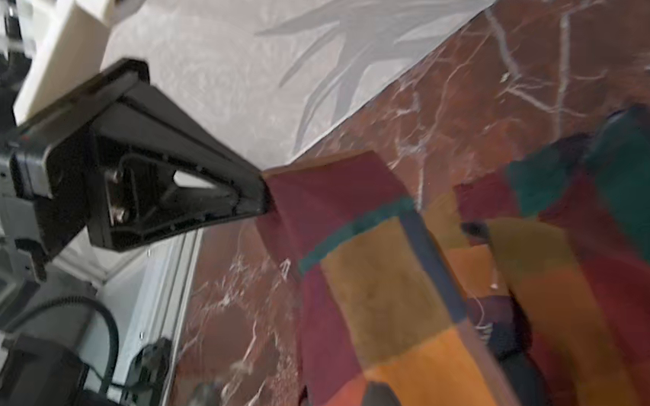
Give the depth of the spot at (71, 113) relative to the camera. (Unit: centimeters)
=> 21.1
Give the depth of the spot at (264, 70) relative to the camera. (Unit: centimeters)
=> 61.6
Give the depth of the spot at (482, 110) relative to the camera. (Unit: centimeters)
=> 41.4
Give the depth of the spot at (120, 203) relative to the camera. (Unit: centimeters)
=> 23.5
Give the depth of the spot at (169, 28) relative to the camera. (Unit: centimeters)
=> 57.6
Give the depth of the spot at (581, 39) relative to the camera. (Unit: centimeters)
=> 37.3
